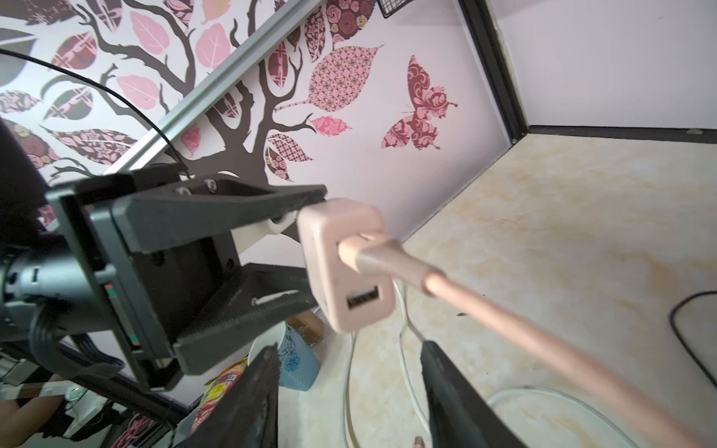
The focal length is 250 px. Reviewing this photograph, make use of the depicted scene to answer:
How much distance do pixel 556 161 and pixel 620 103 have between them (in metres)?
0.115

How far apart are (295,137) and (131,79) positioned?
27.0cm

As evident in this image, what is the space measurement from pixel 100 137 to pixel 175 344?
490 mm

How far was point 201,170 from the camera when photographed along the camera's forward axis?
47.3 centimetres

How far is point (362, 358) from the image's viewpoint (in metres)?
0.405

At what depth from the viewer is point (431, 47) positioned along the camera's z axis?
0.506 metres

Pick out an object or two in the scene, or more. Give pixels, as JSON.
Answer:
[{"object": "pink cable", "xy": [502, 313]}]

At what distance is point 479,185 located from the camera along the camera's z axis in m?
0.519

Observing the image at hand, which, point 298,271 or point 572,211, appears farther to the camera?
point 572,211

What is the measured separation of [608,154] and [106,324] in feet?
1.958

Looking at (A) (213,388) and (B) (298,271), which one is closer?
(B) (298,271)

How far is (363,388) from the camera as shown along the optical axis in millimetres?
370

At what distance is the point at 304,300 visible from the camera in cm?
12.5

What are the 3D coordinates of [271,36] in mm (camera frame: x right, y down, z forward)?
(-125, -270, 410)

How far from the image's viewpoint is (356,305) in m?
0.104

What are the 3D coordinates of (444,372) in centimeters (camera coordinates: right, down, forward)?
(2.9, 4.4, 7.5)

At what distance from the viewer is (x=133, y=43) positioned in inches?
15.51

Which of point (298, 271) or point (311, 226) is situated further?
point (298, 271)
